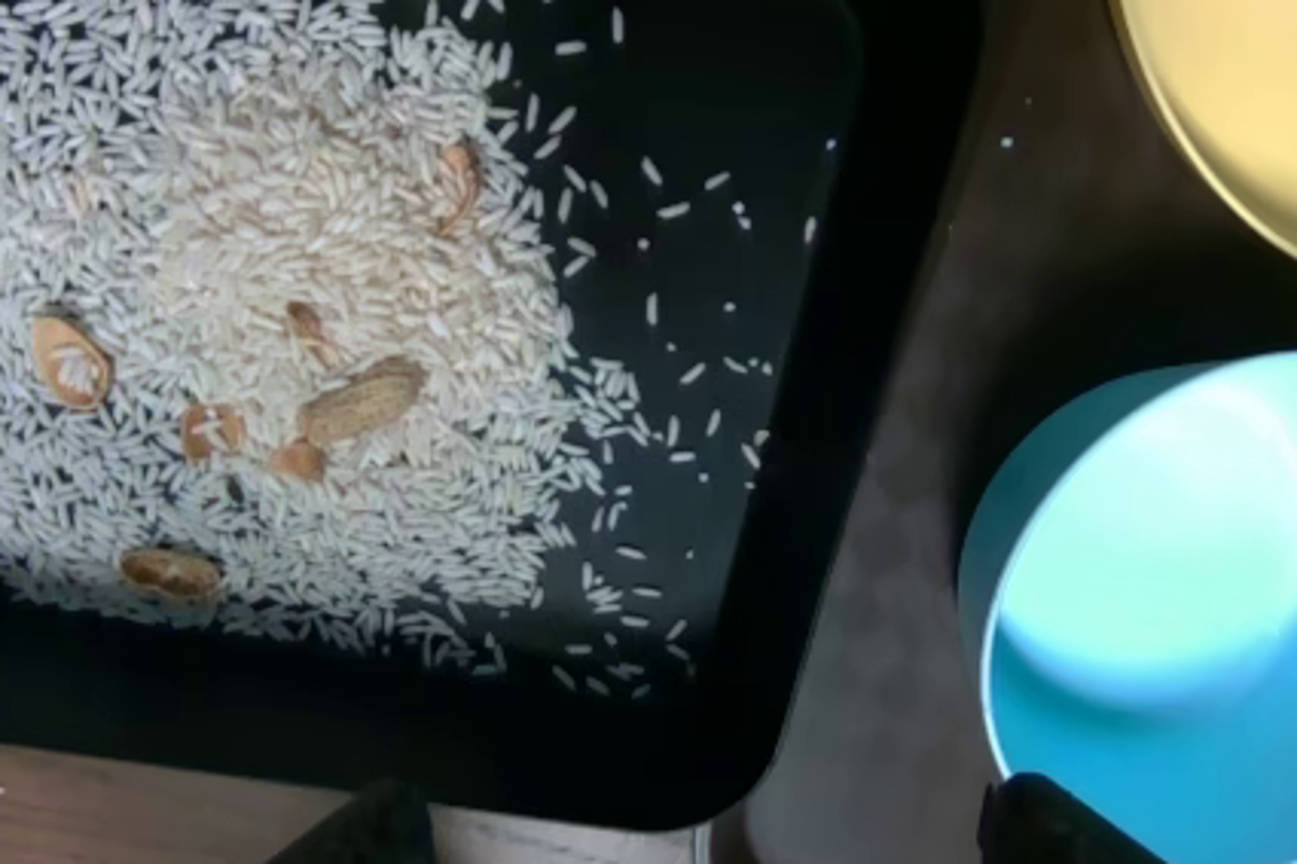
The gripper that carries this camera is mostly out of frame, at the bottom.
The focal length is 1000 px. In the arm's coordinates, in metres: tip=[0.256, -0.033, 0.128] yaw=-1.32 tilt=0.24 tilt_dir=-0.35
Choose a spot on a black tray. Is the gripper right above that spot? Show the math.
Black tray: at (804, 22)
Where the gripper would land: (613, 474)
Error right in the picture ≈ 0.039 m
Error up in the picture ≈ 0.096 m
Picture right, in the arm's axes = (cos(yaw), sin(yaw)) = (cos(-1.32), sin(-1.32)) = (0.248, -0.969)
Picture up, in the arm's axes = (-sin(yaw), cos(yaw)) = (0.969, 0.248)
Move = error right * picture right + error up * picture up = 0.039 * (0.248, -0.969) + 0.096 * (0.969, 0.248) = (0.103, -0.014) m
New position = tip + move = (0.256, -0.033) + (0.103, -0.014) = (0.359, -0.047) m
Distance to move = sqrt(0.103^2 + (-0.014)^2) = 0.104 m
Lined up (within 0.02 m)? 0.104 >= 0.02, so no
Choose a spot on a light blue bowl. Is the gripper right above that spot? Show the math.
Light blue bowl: at (1246, 569)
Where the gripper would land: (613, 474)
Error right in the picture ≈ 0.158 m
Error up in the picture ≈ -0.026 m
Picture right, in the arm's axes = (cos(yaw), sin(yaw)) = (cos(-1.32), sin(-1.32)) = (0.248, -0.969)
Picture up, in the arm's axes = (-sin(yaw), cos(yaw)) = (0.969, 0.248)
Move = error right * picture right + error up * picture up = 0.158 * (0.248, -0.969) + (-0.026) * (0.969, 0.248) = (0.014, -0.160) m
New position = tip + move = (0.256, -0.033) + (0.014, -0.160) = (0.270, -0.193) m
Distance to move = sqrt(0.014^2 + (-0.160)^2) = 0.161 m
Lined up (within 0.02 m)? 0.161 >= 0.02, so no
